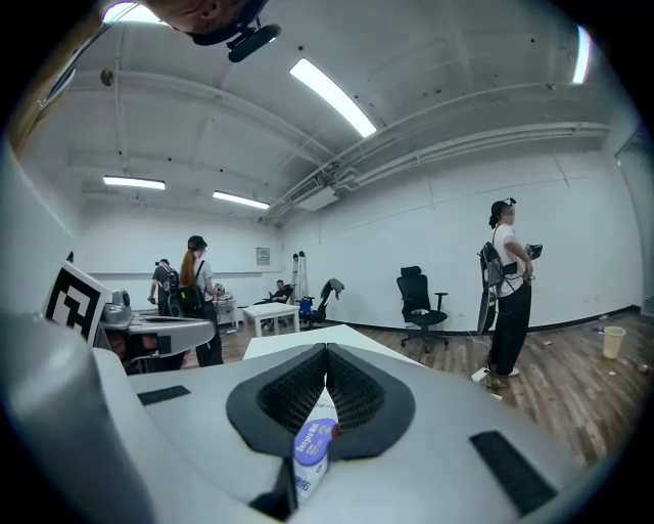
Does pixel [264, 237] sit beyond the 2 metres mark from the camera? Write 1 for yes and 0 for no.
1
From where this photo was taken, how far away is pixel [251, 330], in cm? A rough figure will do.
Roughly 324 centimetres.
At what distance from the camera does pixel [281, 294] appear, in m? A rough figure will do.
3.73 metres from the camera.
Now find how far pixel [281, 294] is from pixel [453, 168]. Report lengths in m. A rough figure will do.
approx 4.43 metres
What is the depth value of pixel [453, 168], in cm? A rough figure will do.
Roughly 191 centimetres from the viewpoint.
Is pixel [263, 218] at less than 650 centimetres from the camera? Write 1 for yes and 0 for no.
1
